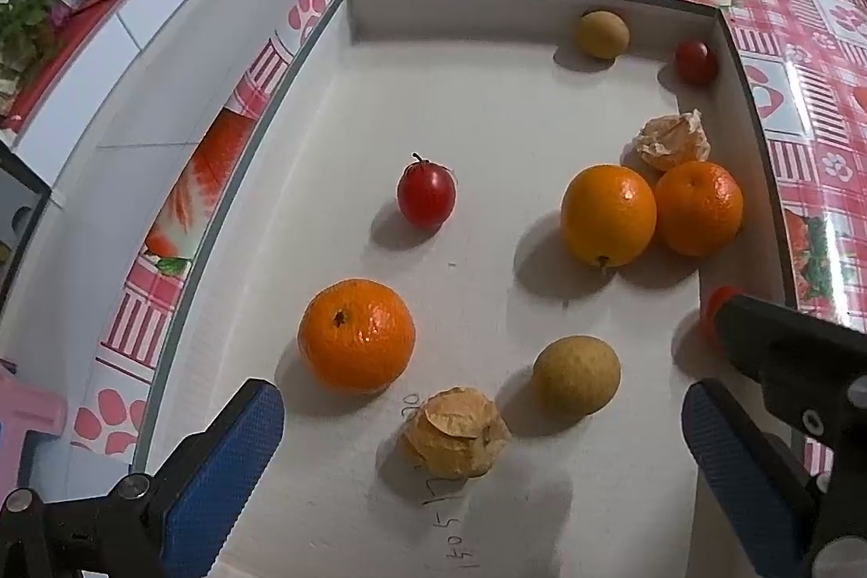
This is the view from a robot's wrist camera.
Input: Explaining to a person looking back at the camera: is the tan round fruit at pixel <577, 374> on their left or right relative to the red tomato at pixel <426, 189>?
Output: left
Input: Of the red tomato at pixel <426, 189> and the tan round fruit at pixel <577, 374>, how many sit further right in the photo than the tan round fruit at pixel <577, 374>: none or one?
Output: none
